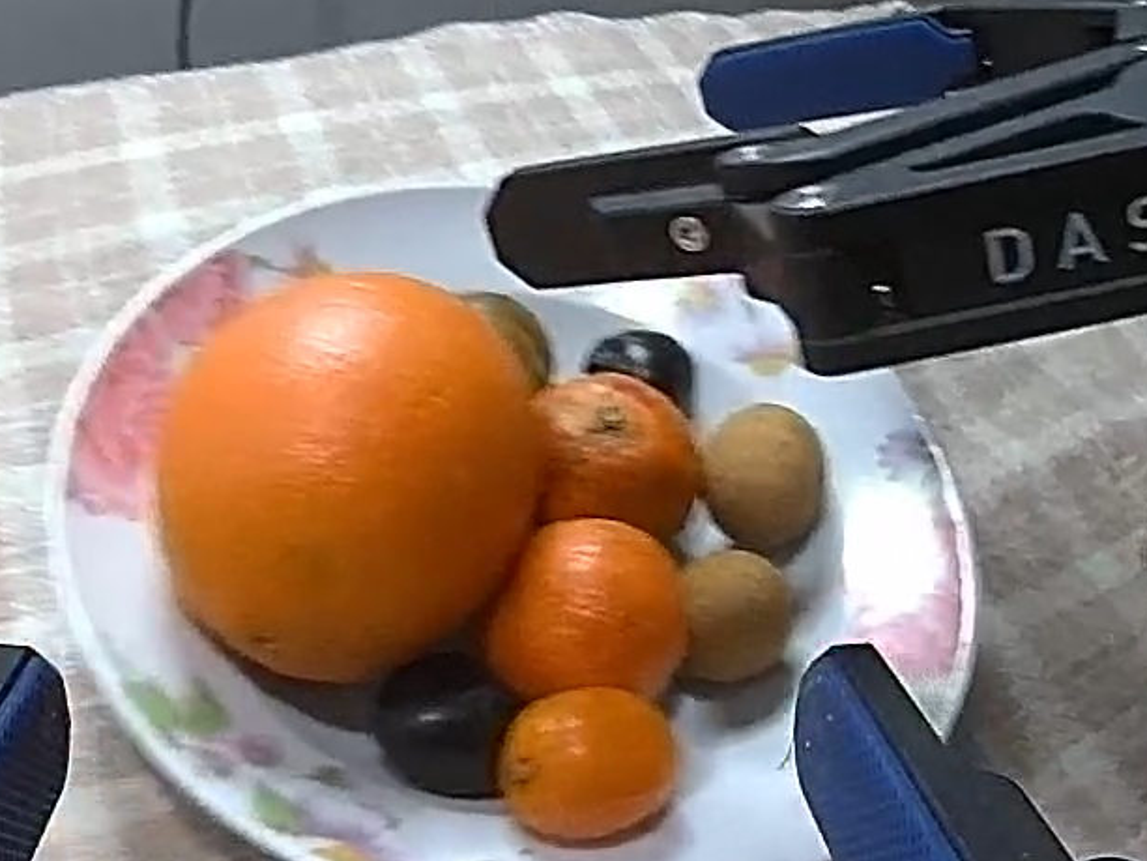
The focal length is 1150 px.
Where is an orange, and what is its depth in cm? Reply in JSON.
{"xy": [345, 466], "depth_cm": 17.3}
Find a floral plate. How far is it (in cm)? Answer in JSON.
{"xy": [283, 762], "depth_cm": 17.5}
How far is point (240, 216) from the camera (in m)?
0.312
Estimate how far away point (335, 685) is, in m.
0.198
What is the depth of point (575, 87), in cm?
38.4
